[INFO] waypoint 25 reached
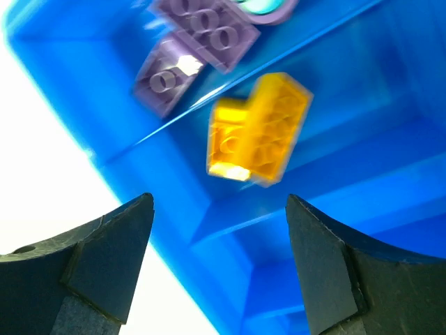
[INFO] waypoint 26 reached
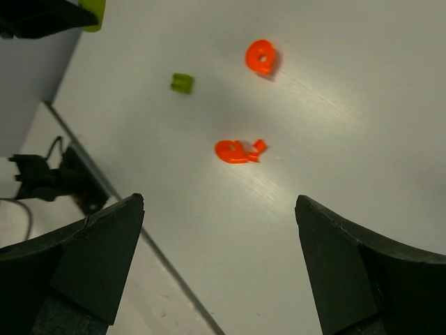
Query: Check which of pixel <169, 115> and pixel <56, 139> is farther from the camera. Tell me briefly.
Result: Pixel <56, 139>, I'd say.
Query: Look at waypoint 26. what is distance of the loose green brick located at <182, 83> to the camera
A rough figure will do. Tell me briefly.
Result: About 0.48m.
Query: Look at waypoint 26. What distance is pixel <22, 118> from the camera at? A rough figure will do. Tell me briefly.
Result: Estimated at 0.76m.
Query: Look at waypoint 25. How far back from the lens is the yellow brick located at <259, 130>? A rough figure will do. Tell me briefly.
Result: 0.18m.
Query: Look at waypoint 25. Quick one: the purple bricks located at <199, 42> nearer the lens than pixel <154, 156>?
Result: Yes
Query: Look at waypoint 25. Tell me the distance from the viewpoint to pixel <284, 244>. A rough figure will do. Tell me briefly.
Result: It's roughly 0.25m from the lens.
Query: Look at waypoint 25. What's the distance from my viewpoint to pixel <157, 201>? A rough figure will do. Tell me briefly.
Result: Its depth is about 0.19m.
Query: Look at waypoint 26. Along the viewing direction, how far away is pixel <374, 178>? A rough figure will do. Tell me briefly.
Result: It's about 0.34m away.
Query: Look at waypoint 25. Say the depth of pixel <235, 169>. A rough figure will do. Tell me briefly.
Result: 0.21m, roughly.
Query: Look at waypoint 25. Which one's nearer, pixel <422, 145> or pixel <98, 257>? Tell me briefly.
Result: Pixel <98, 257> is closer.
